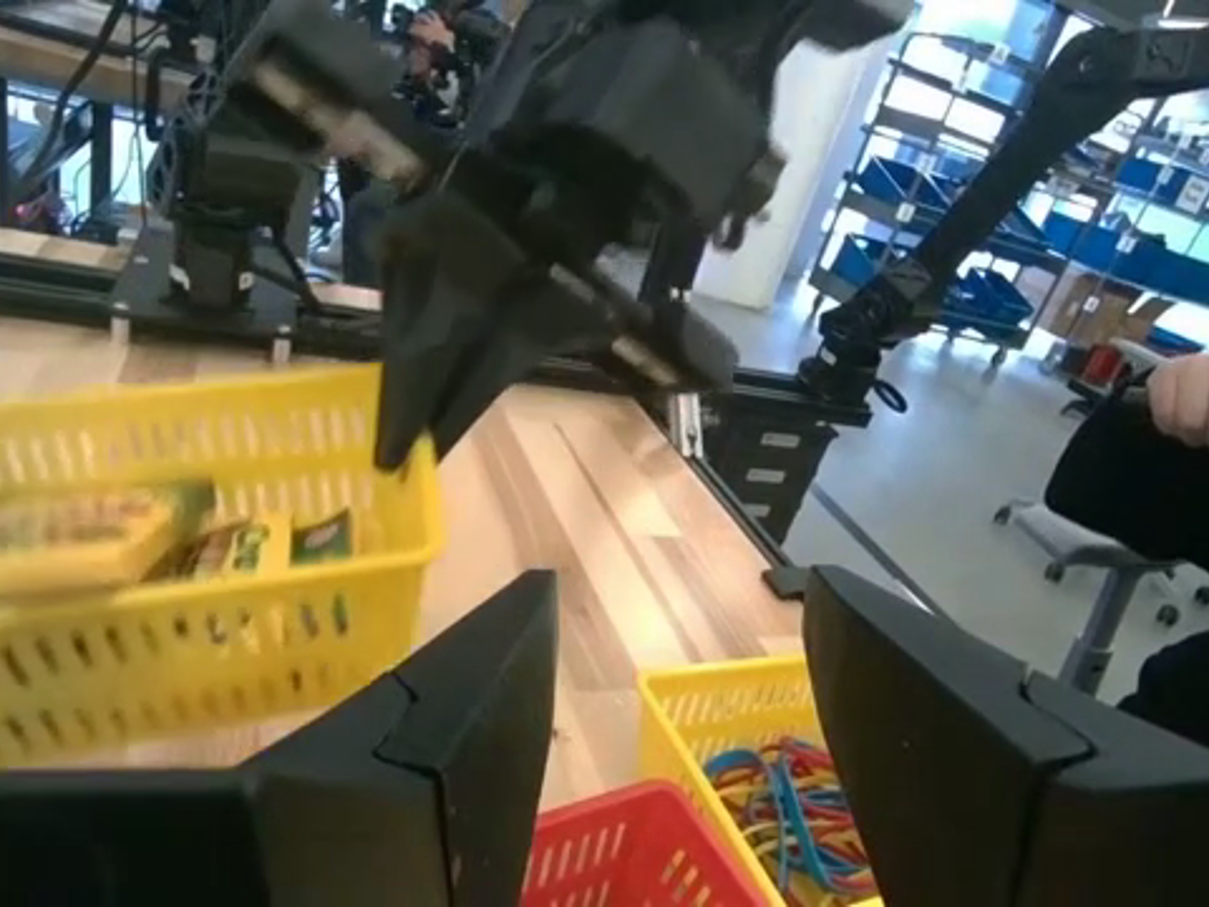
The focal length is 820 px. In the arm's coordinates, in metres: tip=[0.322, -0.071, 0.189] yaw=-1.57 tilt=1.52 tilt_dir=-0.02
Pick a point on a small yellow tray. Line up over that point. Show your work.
Small yellow tray: pixel (16, 681)
Spot straight below the gripper: below the image
Offset right in the image ≈ -0.124 m
Offset up in the image ≈ 0.051 m
Image right, in the arm's axes = (cos(yaw), sin(yaw)) = (cos(-1.57), sin(-1.57)) = (0.001, -1.000)
Image up, in the arm's axes = (-sin(yaw), cos(yaw)) = (1.000, 0.001)
Move = offset right × image right + offset up × image up = -0.124 × (0.001, -1.000) + 0.051 × (1.000, 0.001) = (0.051, 0.124) m
New position = tip + move = (0.322, -0.071) + (0.051, 0.124) = (0.373, 0.053) m
Distance to move = √(0.051² + 0.124²) = 0.134 m
Already lined up (within 0.02 m)? 0.134 ≥ 0.02, so no
